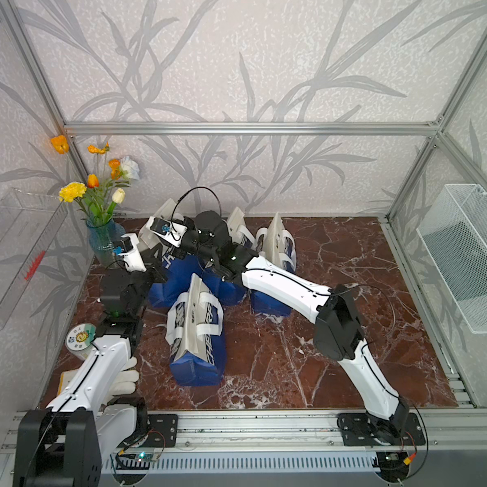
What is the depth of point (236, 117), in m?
0.957
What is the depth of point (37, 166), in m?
0.869
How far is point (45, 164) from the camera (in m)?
0.903
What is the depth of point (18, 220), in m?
0.792
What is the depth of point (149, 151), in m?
1.048
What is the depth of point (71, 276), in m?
1.041
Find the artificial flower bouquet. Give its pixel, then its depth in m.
(97, 200), 0.950 m
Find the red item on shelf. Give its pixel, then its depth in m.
(39, 259), 0.701 m
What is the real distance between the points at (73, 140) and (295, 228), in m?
0.846
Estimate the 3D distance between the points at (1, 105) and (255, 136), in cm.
69.9
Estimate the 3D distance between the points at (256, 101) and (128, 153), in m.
0.475
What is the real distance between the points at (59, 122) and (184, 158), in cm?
39.6
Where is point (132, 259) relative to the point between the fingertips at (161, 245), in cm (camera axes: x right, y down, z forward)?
-4.1, 3.2, -10.4
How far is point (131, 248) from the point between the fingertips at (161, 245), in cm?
11.8
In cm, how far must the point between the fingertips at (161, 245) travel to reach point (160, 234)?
13.1
